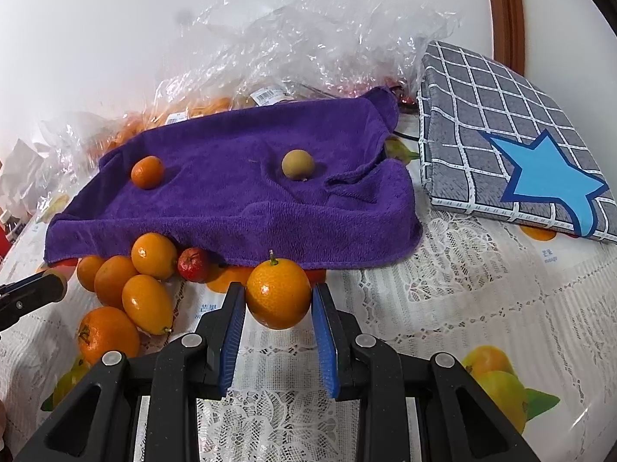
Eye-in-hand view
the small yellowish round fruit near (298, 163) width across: 28 millimetres.
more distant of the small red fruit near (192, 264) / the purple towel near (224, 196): The purple towel.
